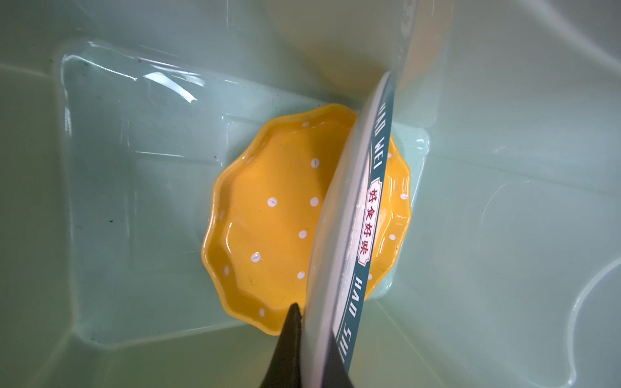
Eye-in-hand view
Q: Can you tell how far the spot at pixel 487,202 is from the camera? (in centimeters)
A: 20.0cm
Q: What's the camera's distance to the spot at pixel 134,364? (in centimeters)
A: 15.8cm
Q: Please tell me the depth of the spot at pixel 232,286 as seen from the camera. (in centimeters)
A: 17.3cm
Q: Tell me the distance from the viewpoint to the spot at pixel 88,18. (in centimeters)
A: 11.8cm
